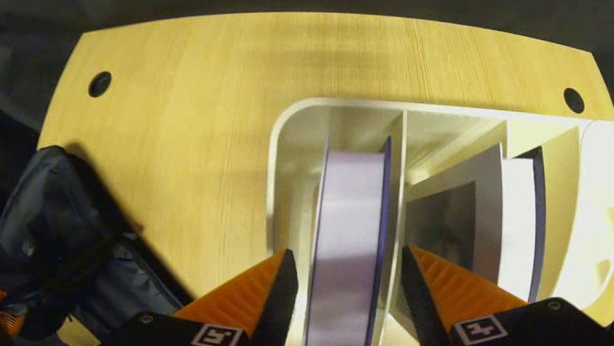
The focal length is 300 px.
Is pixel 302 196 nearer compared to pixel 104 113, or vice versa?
pixel 302 196

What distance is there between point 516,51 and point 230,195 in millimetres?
530

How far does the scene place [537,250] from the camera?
0.383 ft

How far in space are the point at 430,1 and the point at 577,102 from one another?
0.357 m

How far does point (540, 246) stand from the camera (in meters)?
0.117

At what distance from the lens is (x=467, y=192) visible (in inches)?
6.22

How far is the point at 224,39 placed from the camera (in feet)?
1.330

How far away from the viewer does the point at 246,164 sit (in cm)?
36.7

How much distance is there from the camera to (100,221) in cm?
31.9

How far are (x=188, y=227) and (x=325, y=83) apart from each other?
0.932 ft

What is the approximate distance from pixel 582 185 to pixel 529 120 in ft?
0.290

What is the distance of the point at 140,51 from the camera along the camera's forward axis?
1.354 ft

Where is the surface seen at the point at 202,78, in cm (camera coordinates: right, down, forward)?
(-15.8, -15.1, 39.5)

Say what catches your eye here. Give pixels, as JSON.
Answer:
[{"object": "book", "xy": [345, 252]}, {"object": "bookshelf", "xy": [602, 206]}]

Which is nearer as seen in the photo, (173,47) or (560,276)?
(560,276)

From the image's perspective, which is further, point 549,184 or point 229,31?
point 229,31

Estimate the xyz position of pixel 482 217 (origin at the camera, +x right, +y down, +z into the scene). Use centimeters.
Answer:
(9.4, 3.1, 13.9)

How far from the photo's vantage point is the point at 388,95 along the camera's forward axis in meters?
0.377
